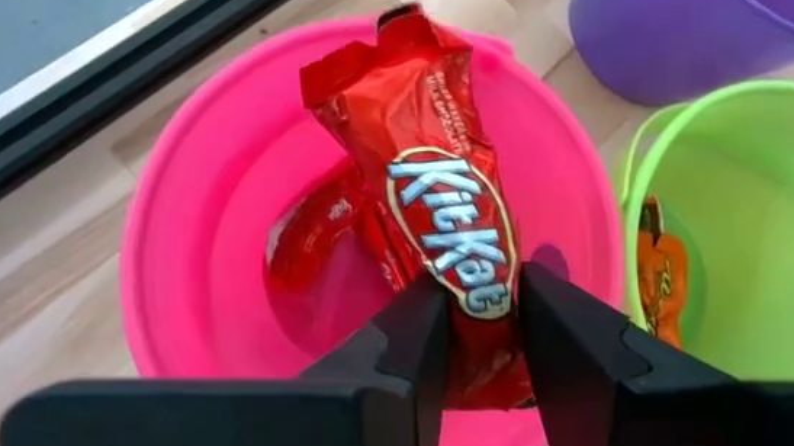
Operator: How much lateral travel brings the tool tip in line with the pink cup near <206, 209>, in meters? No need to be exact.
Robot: 0.09 left
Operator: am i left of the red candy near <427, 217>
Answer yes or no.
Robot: no
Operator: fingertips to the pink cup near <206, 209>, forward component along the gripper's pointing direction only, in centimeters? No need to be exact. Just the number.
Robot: 5
